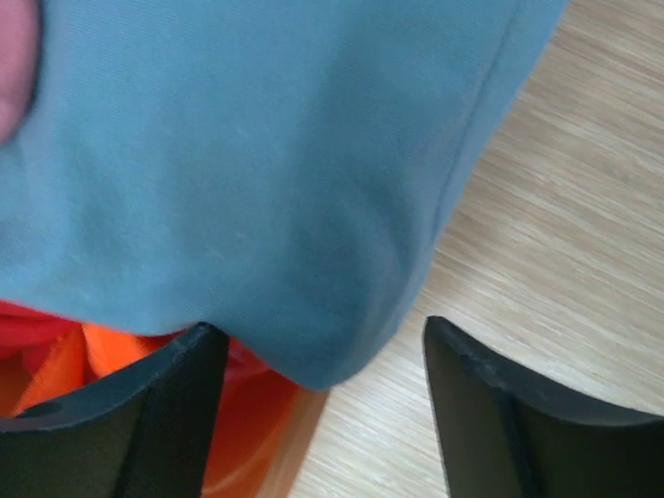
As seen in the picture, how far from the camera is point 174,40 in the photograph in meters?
0.11

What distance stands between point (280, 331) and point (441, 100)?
7.2 cm

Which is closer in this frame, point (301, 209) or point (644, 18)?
point (301, 209)

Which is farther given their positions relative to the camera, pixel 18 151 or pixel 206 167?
pixel 18 151

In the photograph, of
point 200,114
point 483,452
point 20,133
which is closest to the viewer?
point 483,452

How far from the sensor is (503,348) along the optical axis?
28.4cm

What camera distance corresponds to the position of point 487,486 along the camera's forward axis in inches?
3.49

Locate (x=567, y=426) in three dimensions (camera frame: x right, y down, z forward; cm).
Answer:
(3.1, 2.3, 5.9)

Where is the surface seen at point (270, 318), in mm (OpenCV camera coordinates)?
(-17, 19, 126)

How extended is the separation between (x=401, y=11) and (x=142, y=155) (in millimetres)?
71

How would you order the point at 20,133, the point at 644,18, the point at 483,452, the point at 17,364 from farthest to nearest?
the point at 644,18 → the point at 17,364 → the point at 20,133 → the point at 483,452

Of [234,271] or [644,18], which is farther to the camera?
[644,18]

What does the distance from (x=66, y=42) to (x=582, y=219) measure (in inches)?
10.37

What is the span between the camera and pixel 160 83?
0.11 m

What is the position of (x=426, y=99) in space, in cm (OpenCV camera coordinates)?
(2.3, -3.5, 11.2)

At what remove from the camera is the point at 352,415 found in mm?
304

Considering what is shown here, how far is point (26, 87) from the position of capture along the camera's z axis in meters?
0.13

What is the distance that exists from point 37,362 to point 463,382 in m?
0.19

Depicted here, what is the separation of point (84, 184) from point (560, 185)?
0.25 m

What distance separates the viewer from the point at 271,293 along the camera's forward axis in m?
0.12

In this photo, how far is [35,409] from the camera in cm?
7.6

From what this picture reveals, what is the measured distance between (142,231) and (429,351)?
9.0cm

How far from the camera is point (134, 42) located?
113 millimetres
